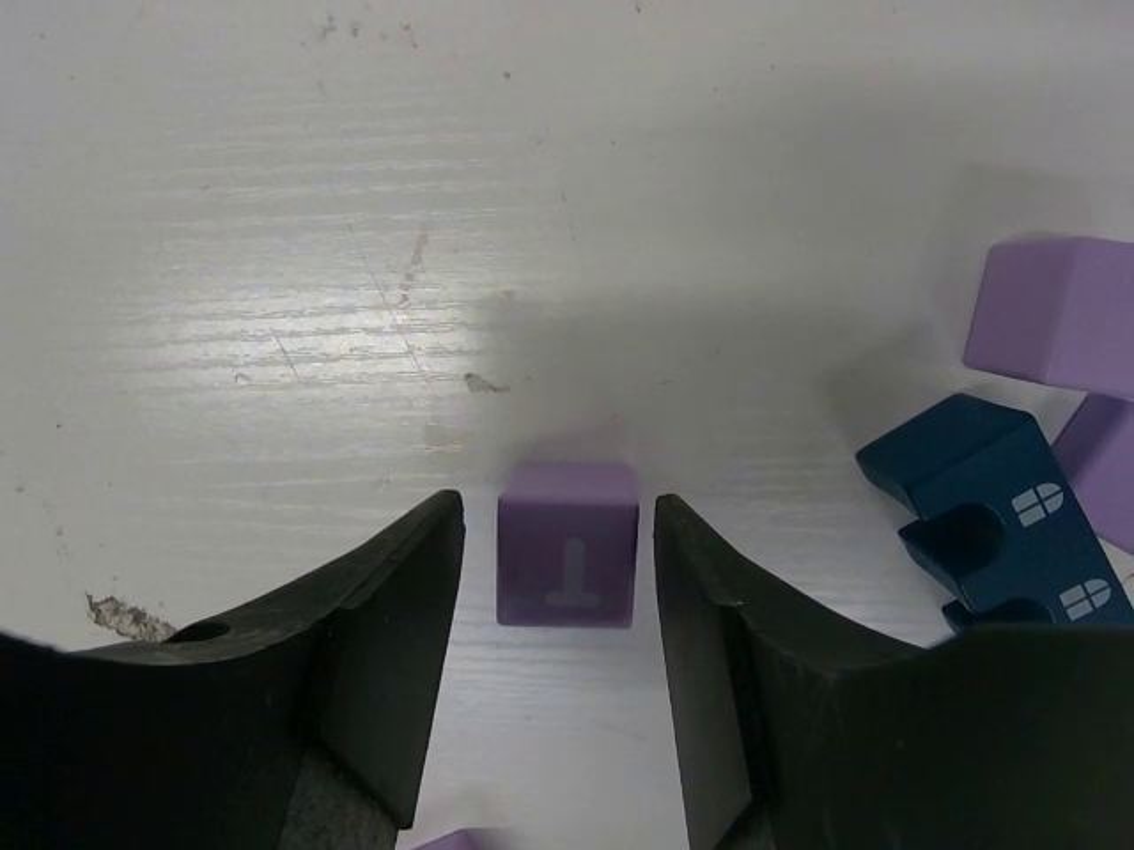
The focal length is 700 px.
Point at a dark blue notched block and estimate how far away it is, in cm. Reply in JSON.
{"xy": [1001, 532], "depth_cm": 14.4}
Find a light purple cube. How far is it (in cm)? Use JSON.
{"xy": [1053, 319], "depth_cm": 13.6}
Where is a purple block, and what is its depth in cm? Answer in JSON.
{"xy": [1092, 447], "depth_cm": 15.8}
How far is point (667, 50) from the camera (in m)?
0.153
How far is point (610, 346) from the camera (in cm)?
16.7
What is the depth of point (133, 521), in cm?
17.8
